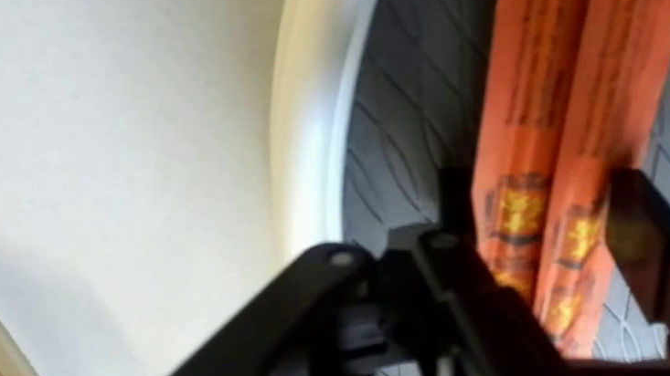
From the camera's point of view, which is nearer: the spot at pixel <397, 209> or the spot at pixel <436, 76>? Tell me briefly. Looks like the spot at pixel <436, 76>.
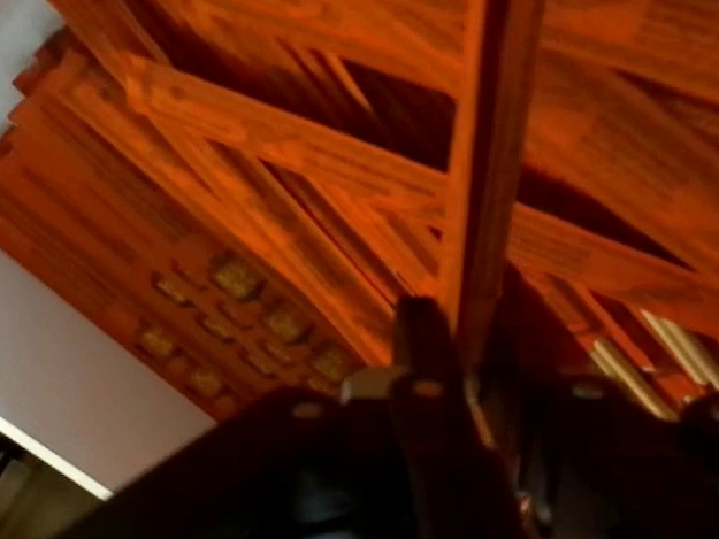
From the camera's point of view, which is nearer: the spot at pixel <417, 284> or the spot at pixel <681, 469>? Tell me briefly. Looks like the spot at pixel <681, 469>.
